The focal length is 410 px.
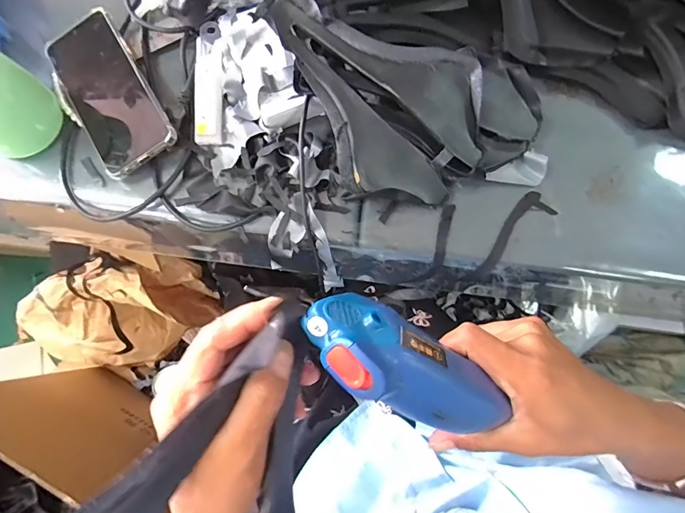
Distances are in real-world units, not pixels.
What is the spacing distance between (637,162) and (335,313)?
41.3 cm

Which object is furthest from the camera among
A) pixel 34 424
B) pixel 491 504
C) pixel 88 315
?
pixel 88 315

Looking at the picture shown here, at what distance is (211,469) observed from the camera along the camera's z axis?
0.197 metres

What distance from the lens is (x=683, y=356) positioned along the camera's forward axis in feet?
3.442

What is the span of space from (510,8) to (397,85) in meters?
0.162

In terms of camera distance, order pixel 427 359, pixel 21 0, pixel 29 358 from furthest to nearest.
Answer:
pixel 29 358, pixel 21 0, pixel 427 359

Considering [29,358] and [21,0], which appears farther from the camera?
[29,358]

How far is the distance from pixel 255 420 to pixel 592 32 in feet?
1.596

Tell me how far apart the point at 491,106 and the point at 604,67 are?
5.28 inches

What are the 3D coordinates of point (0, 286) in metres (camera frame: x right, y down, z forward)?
(-1.035, 0.092, 1.251)

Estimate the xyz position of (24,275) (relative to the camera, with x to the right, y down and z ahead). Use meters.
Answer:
(-0.969, 0.058, 1.257)

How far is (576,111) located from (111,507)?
0.520m

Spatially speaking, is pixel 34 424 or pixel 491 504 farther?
pixel 34 424

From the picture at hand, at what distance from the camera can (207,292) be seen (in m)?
1.033

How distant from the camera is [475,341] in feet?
0.765

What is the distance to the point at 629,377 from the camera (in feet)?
3.355

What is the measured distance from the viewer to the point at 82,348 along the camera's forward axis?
106.2 cm

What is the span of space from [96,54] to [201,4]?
0.382ft

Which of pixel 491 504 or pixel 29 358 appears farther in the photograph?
pixel 29 358

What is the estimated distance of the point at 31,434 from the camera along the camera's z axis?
2.239 feet

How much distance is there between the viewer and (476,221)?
42.7cm

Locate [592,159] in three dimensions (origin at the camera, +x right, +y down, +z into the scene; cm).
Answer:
(28.0, -10.8, 46.2)

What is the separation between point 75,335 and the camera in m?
1.023
